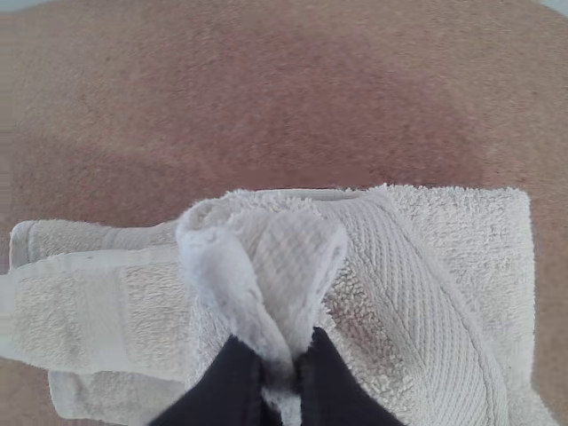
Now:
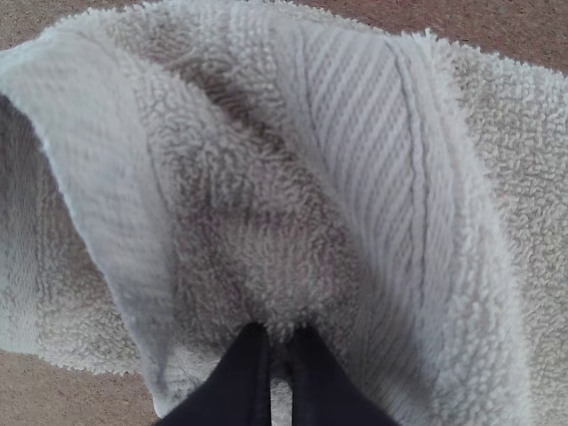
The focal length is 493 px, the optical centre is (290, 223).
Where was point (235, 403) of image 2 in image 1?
on the gripper
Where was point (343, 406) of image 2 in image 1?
on the gripper
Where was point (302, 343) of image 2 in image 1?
on the gripper
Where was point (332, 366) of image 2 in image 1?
on the gripper
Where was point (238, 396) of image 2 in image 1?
on the gripper
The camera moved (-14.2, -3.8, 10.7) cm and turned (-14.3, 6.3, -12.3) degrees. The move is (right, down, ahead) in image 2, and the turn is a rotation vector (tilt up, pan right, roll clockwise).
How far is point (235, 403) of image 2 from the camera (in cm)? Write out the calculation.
In image 1: it moves with the camera, so can't triangulate
Depth: about 5.9 cm
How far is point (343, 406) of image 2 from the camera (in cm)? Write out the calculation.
In image 1: it moves with the camera, so can't triangulate
Depth: about 5.8 cm
